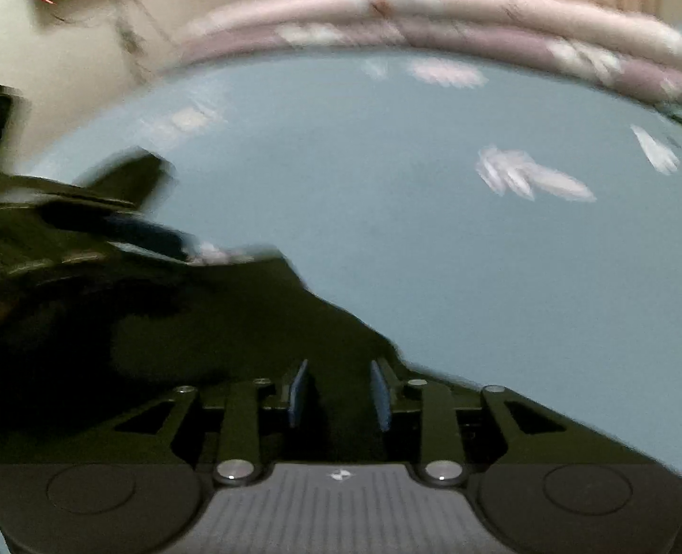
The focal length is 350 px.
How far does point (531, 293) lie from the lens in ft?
0.605

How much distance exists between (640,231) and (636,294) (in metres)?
0.078

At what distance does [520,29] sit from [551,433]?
83.9 cm

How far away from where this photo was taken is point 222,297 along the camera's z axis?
0.632ft

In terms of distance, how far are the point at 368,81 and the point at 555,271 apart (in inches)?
18.97

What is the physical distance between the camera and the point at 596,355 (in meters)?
0.148

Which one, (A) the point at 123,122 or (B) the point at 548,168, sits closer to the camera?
(B) the point at 548,168

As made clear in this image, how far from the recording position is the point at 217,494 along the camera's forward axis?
1.92 inches

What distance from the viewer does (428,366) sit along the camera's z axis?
163mm

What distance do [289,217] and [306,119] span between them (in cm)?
22.4

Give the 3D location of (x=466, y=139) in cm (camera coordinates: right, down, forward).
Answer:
(13.0, -14.5, 33.6)

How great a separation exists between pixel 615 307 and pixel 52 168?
37.92 inches

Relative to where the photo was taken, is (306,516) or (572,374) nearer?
(306,516)

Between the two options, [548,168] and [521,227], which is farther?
[548,168]

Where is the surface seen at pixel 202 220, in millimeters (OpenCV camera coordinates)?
(-118, -49, 287)

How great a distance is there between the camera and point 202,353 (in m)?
0.167

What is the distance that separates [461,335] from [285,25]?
3.502 ft

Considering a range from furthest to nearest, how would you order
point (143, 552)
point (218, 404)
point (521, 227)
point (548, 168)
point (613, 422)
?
1. point (548, 168)
2. point (521, 227)
3. point (613, 422)
4. point (218, 404)
5. point (143, 552)

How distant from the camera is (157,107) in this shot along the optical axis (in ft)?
2.277

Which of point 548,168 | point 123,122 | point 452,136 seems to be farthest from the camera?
point 123,122

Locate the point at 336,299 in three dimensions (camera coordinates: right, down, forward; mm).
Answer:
(-3, 13, 201)

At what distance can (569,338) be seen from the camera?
0.159m

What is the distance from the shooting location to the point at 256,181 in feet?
1.050
